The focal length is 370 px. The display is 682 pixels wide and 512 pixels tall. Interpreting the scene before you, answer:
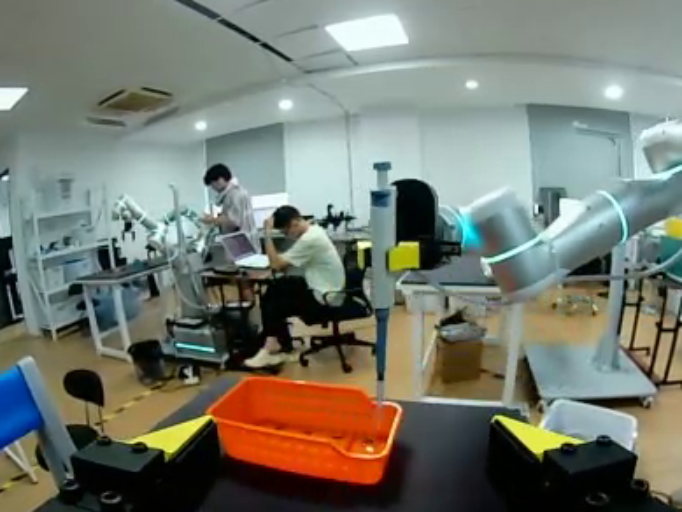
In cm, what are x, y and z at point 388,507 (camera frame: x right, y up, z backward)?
(6.2, -33.7, -41.5)

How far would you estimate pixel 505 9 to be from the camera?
2.166 m

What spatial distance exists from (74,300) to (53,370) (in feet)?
4.657

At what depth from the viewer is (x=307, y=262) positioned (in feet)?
8.327

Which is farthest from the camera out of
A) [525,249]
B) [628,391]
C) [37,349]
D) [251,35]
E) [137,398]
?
[37,349]

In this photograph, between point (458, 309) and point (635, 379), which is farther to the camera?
point (458, 309)

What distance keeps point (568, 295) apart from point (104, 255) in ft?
19.771

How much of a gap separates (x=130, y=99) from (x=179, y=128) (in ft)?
5.357

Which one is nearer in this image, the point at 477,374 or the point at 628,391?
the point at 628,391

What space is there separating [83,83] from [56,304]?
8.325ft

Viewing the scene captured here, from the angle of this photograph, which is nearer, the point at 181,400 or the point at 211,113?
the point at 181,400

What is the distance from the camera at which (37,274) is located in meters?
3.408

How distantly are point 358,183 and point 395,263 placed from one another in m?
5.252

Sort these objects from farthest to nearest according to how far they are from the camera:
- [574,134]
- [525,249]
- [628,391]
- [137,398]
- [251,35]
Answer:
[574,134], [251,35], [137,398], [628,391], [525,249]

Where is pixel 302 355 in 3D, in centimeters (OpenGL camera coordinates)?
(-28.3, -71.9, -263.5)

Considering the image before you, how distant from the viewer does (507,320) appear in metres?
2.952

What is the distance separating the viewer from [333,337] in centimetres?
265.1

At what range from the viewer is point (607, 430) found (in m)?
1.190

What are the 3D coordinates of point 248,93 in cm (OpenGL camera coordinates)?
(-106.2, 187.0, -389.1)

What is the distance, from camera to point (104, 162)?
441.2 centimetres

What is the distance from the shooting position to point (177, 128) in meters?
5.078

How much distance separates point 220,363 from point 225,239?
3.069 feet

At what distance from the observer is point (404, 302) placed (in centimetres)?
400.8
